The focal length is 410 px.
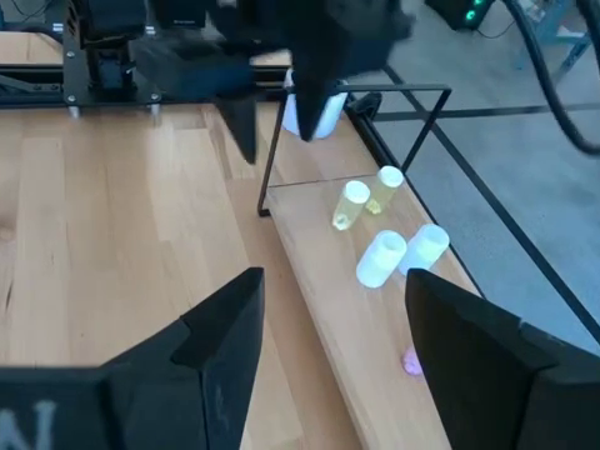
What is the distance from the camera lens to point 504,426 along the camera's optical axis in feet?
0.212

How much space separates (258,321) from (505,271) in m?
1.921

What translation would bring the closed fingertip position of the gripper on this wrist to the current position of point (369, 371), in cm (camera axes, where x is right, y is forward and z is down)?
(5.4, 25.9, 11.6)

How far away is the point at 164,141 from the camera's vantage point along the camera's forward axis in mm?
560

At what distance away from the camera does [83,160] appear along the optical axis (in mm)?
507

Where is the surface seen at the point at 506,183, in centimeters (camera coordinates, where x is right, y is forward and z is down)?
(113.6, 221.4, -23.0)

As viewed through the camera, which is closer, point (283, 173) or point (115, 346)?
point (115, 346)

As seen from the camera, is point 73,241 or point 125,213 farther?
point 125,213

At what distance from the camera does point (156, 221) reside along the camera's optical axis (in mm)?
475

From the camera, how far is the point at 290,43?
0.243 meters

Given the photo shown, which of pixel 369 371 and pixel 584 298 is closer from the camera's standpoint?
pixel 369 371

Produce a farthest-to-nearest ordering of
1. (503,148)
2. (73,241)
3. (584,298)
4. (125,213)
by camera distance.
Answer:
(503,148) → (584,298) → (125,213) → (73,241)

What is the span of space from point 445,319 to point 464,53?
3.602 metres

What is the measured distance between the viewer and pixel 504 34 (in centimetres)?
353.1

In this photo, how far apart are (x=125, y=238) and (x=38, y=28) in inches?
18.05

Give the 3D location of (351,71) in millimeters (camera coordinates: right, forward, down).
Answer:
(30, 230, -88)

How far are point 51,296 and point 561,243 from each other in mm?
2224

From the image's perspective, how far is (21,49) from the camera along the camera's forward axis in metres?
0.615

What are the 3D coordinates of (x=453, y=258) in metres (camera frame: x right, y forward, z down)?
(0.179, 0.472, 0.039)

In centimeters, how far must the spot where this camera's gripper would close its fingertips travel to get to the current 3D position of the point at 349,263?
33.6

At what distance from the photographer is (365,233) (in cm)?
47.4

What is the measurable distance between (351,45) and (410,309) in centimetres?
15.8

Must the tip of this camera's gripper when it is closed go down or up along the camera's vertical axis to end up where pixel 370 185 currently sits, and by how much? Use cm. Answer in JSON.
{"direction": "up", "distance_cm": 6.9}

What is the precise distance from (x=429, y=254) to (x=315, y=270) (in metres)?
0.117

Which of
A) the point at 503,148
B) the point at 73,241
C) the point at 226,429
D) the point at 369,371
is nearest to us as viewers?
the point at 226,429

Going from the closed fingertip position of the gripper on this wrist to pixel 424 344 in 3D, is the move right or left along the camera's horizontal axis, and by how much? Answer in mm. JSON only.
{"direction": "right", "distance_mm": 19}

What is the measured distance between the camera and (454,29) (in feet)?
11.146
